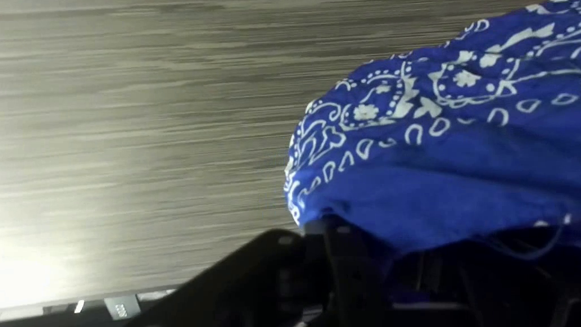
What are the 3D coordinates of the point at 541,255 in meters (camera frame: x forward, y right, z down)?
(0.114, 0.067, 0.025)

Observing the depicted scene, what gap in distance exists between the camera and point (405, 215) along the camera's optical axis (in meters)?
0.123

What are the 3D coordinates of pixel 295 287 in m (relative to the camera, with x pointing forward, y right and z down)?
(0.122, 0.001, 0.036)

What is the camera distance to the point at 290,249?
11.7cm

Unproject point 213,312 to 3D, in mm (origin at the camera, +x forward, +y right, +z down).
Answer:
(91, -17, 33)

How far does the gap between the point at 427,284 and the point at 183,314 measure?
0.194 feet

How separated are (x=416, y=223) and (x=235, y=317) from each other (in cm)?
5.8

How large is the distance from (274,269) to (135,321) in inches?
1.46

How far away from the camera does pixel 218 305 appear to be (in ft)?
0.307

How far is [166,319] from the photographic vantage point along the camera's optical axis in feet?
0.290

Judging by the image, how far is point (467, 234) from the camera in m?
0.113

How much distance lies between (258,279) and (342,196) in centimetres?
4.2

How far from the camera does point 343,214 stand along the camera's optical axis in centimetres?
13.6

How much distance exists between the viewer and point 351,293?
0.092 m

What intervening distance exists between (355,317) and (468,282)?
0.101ft

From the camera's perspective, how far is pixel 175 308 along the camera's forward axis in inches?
3.61

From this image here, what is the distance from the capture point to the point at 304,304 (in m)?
0.124

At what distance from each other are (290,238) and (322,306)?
0.024m
